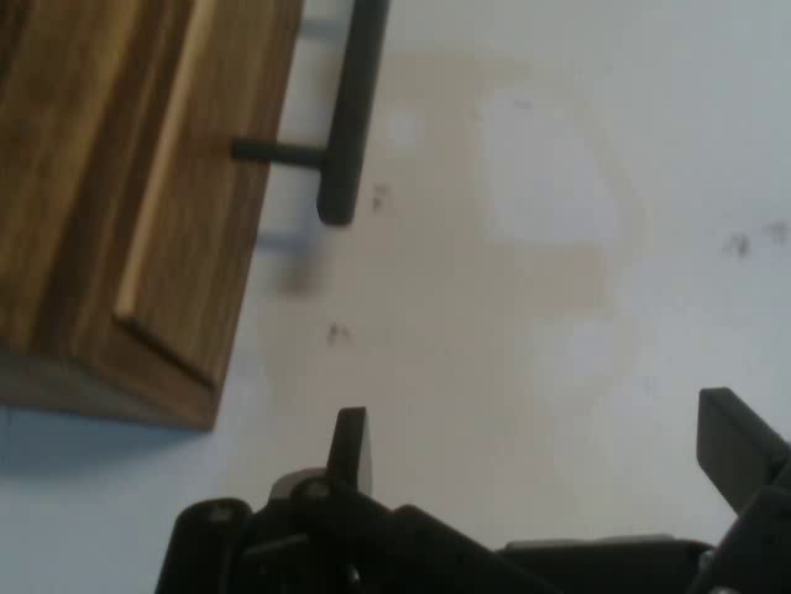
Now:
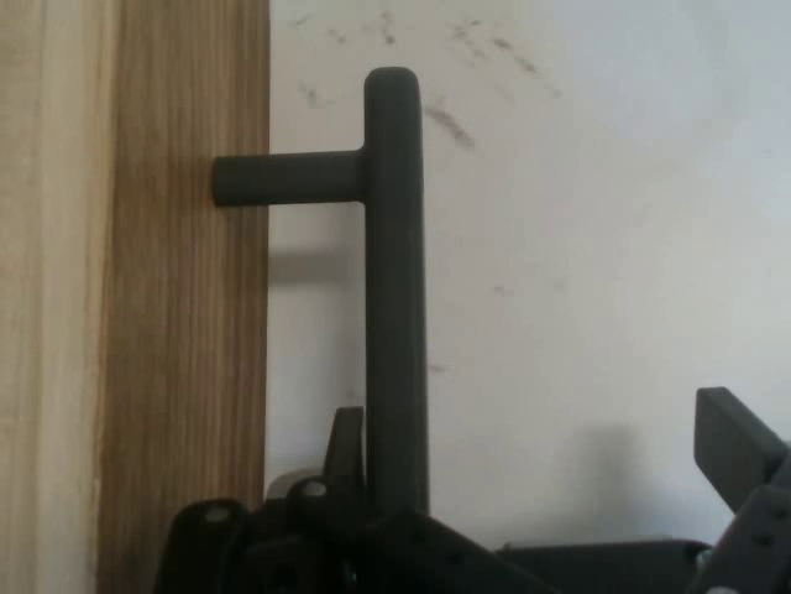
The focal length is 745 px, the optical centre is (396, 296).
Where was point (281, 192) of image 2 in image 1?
moved
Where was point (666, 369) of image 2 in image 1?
[675, 126]
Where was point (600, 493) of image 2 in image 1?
[624, 188]
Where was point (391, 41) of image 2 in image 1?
out of view
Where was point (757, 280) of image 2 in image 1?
[736, 86]
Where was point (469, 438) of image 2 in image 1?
[546, 150]
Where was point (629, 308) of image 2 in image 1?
[656, 91]
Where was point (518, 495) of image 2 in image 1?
[573, 184]
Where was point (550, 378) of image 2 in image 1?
[602, 123]
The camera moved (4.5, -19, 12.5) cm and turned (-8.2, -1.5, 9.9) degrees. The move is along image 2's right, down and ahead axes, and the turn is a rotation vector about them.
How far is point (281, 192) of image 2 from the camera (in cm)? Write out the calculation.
Match in image 1: it moved, so can't triangulate
Depth by eye: about 17.8 cm
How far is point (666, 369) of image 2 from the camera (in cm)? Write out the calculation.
Match in image 1: (675, 126)
Lens distortion: small
With the camera's turn undone = (675, 126) rotated by (8.2, 1.5, -9.9) degrees = (667, -44)
Parallax in y = -44 - 369 = -413 px
Pixels from centre = -44 - 296 = -340 px
Depth = (focal length * move down - pixels from centre * move ahead) / parallax = (745 * (-19) - (-340) * 12.5) / (-413) = (-14155 - (-4250)) / (-413) = -9905 / (-413) = 24.0 cm
